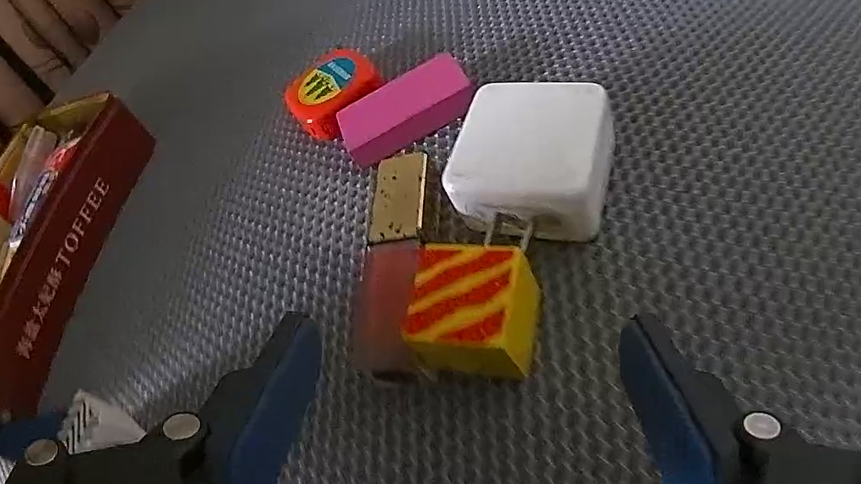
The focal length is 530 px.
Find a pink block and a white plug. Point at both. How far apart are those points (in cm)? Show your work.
Pink block: at (403, 109), depth ≈ 22.2 cm
White plug: at (534, 155), depth ≈ 16.5 cm
Offset in the image plane ≈ 5.3 cm
Depth offset = 22.2 - 16.5 = 5.7 cm
Straight-line distance = √(offset in the image plane² + depth offset²) = √(5.3² + 5.7²) = 7.8 cm
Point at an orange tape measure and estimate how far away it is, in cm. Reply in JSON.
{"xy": [334, 89], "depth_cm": 24.6}
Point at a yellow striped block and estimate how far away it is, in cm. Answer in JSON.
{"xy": [475, 307], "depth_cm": 13.9}
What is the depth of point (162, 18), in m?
0.480
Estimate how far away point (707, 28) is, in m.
0.212
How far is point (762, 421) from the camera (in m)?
0.070
